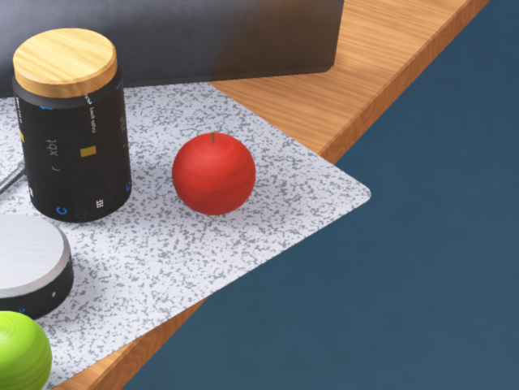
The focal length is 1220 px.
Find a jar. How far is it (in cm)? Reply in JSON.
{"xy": [72, 124], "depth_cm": 85.2}
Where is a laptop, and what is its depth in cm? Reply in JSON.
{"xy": [186, 36], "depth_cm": 100.8}
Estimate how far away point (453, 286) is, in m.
1.836
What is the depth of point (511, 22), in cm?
243.0
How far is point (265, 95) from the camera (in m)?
1.048
